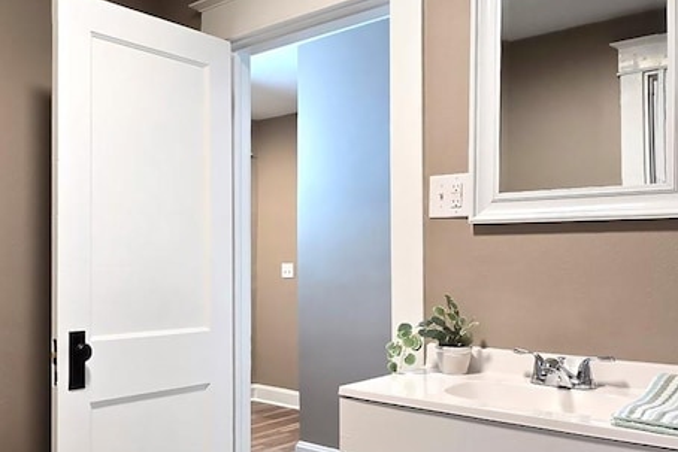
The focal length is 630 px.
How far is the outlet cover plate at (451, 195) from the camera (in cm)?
183.8
